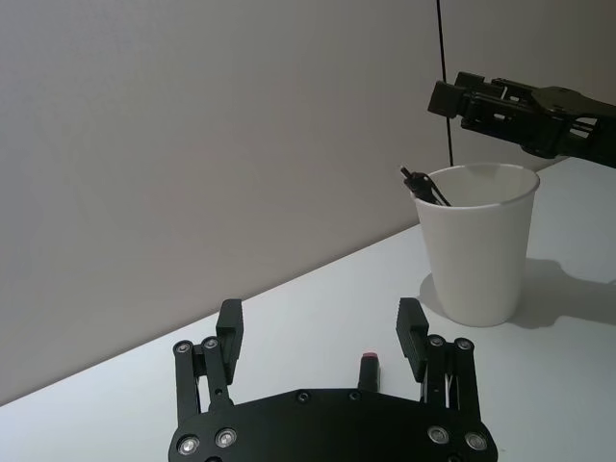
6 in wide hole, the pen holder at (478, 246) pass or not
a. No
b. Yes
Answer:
b
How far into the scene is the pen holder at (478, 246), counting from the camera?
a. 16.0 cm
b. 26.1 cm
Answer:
b
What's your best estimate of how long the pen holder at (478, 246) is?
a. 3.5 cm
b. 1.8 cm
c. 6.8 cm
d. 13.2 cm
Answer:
d
